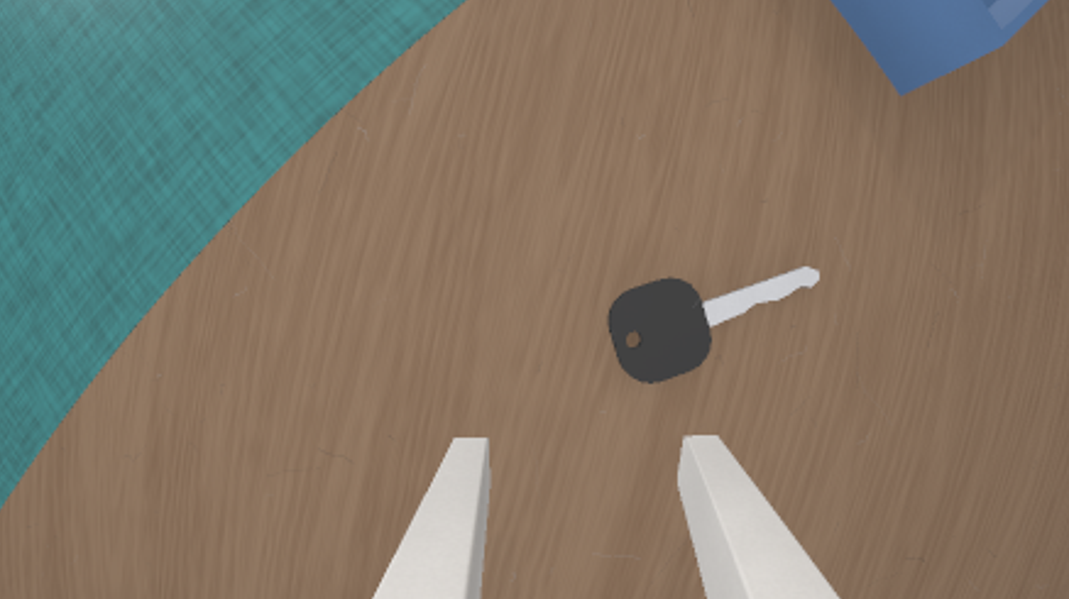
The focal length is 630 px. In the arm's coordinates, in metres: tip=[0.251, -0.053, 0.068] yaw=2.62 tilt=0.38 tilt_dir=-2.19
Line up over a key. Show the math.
Key: pixel (683, 321)
Going straight down, the gripper lands at: (570, 423)
Gap right in the image ≈ 0.027 m
Gap up in the image ≈ 0.025 m
Image right, in the arm's axes = (cos(yaw), sin(yaw)) = (cos(2.62), sin(2.62)) = (-0.867, 0.498)
Image up, in the arm's axes = (-sin(yaw), cos(yaw)) = (-0.498, -0.867)
Move = gap right * image right + gap up * image up = 0.027 * (-0.867, 0.498) + 0.025 * (-0.498, -0.867) = (-0.036, -0.008) m
Target = tip + move = (0.251, -0.053) + (-0.036, -0.008) = (0.215, -0.061) m
Length of the move = sqrt((-0.036)^2 + (-0.008)^2) = 0.037 m
Lined up to begin with (within 0.02 m)? 0.037 >= 0.02, so no
